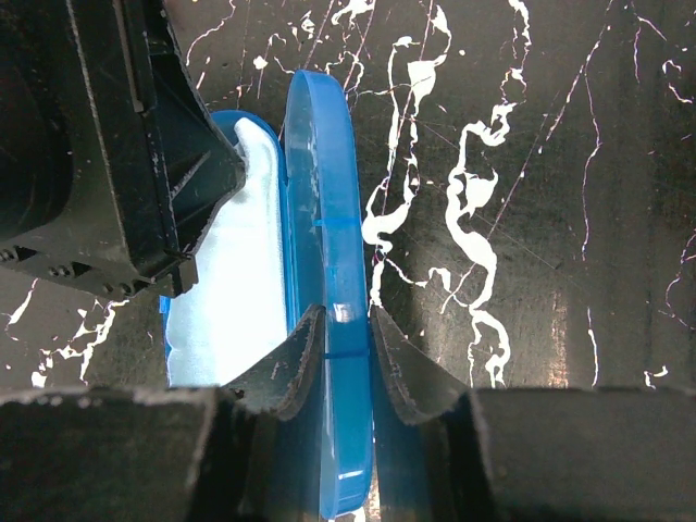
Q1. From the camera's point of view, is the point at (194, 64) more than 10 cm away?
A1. Yes

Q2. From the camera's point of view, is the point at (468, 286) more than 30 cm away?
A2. No

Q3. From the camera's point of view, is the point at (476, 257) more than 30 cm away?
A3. No

